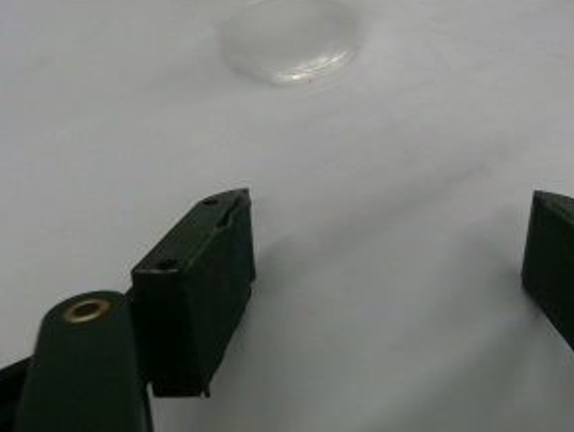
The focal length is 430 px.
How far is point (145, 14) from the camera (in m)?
0.159
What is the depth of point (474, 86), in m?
0.143
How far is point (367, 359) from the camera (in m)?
0.099
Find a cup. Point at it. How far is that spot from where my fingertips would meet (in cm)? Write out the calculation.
Where the fingertips would meet: at (385, 223), depth ≈ 11.4 cm
Cup: at (289, 38), depth ≈ 15.3 cm
Ahead = object depth - fingertip depth = 15.3 - 11.4 = 3.9 cm
Right of the fingertips ≈ -3.1 cm
Down from the fingertips ≈ -6.3 cm
Total distance = √(ahead² + right² + down²) = √(3.9² + (-3.1)² + (-6.3)²) = 8.0 cm
